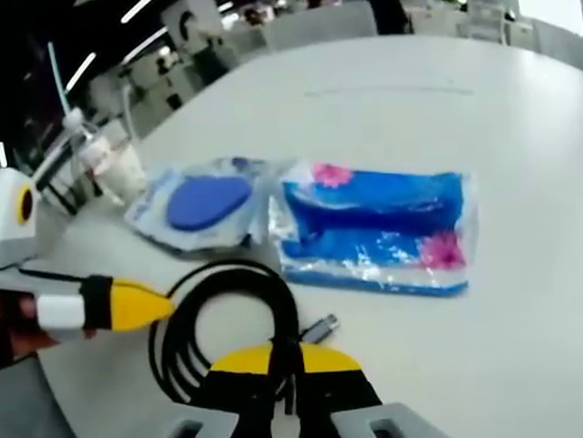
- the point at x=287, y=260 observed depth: 17 cm
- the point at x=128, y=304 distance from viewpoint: 12 cm
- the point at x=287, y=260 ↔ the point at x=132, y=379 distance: 16 cm
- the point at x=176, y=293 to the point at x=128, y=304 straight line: 6 cm
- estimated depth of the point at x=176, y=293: 19 cm
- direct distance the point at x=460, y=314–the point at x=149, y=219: 30 cm
